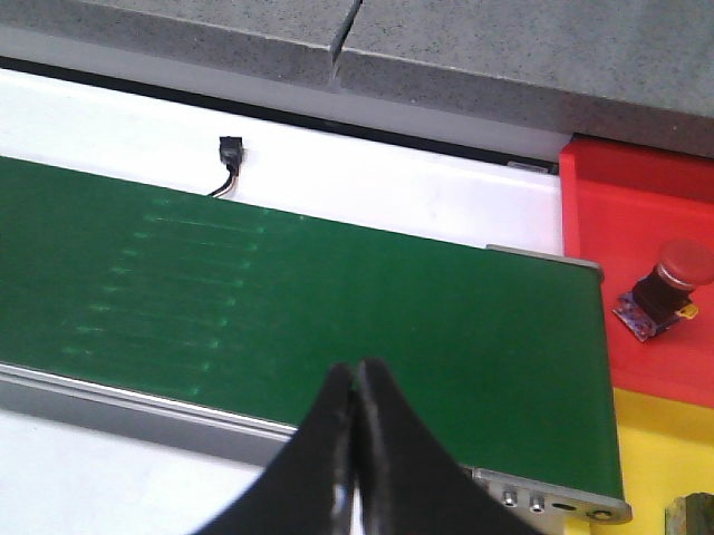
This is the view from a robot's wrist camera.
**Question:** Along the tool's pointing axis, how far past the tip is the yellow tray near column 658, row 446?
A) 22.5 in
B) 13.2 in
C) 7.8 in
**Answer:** C

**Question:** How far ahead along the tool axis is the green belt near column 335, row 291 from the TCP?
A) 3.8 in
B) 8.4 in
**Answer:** B

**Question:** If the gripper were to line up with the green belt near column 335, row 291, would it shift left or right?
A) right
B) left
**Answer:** B

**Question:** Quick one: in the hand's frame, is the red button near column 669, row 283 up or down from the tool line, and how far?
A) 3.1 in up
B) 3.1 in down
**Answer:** B

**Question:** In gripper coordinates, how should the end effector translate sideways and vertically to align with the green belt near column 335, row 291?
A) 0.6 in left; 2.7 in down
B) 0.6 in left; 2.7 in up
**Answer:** A

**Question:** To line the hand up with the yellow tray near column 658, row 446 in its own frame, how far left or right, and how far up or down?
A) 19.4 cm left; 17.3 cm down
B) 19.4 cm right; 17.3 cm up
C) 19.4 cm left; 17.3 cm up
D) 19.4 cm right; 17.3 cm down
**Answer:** D

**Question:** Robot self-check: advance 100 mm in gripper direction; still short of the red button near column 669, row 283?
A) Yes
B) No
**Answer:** A

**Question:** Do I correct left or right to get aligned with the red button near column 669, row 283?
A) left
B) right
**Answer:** B

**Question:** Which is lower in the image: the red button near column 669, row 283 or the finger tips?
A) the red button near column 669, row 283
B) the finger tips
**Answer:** B

